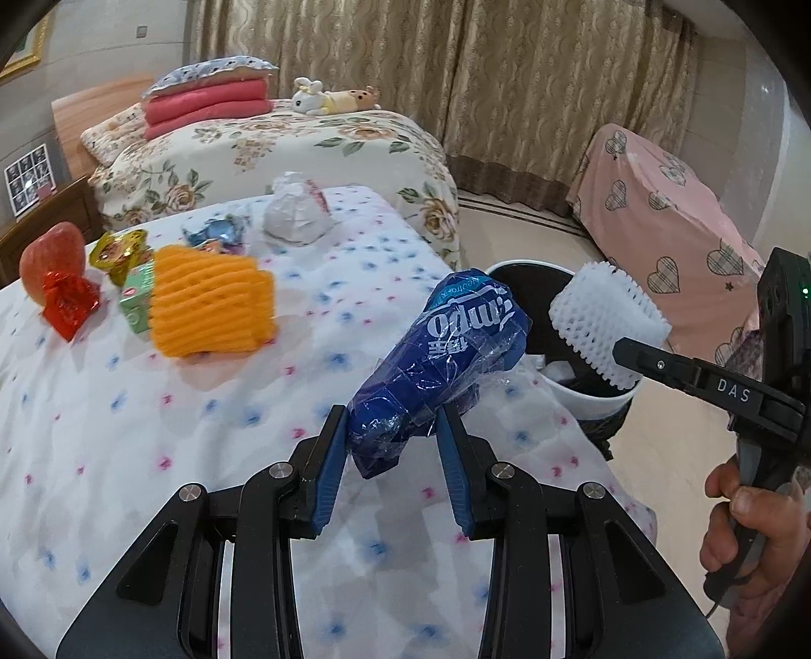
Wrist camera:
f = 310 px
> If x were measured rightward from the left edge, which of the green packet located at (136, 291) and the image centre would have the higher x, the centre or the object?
The centre
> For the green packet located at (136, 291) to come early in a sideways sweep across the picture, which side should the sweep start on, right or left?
Left
